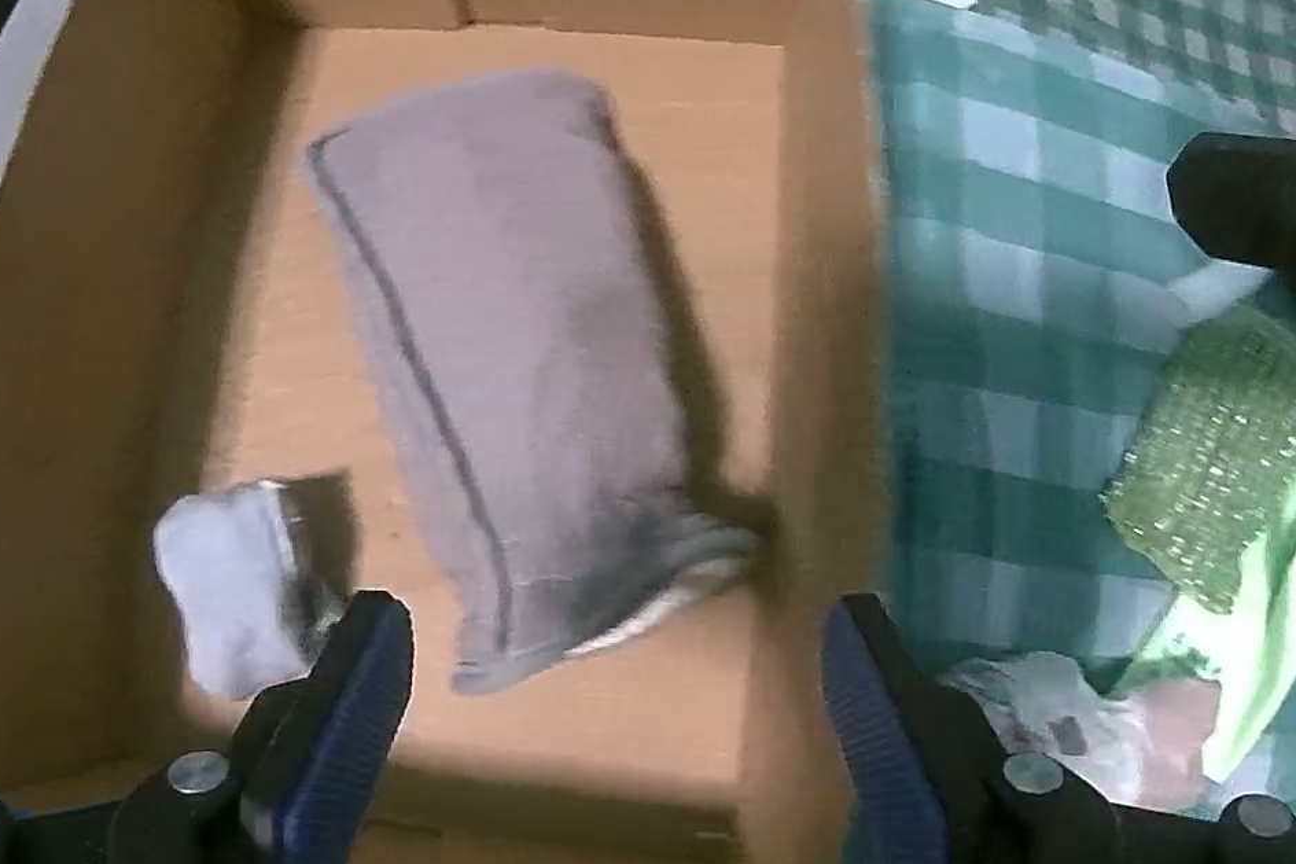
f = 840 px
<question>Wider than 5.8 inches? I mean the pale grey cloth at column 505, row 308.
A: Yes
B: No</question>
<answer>B</answer>
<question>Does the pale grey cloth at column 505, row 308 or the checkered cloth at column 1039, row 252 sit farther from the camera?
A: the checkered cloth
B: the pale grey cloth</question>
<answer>A</answer>
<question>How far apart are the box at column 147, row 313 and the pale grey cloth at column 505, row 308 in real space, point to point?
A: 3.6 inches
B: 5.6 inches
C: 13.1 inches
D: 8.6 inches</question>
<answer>B</answer>
